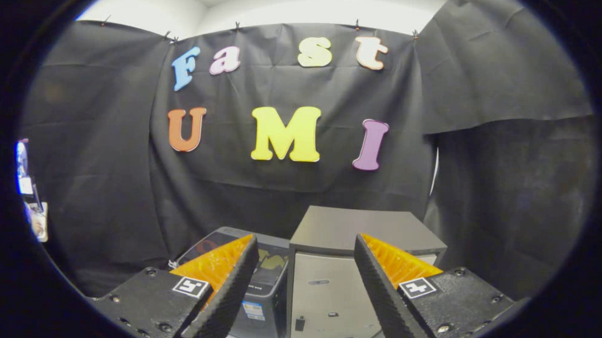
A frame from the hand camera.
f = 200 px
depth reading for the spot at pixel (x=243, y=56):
0.838 m.
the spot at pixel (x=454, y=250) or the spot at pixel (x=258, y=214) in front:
The spot at pixel (x=454, y=250).
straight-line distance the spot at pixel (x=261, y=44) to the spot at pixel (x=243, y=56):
0.127 m.
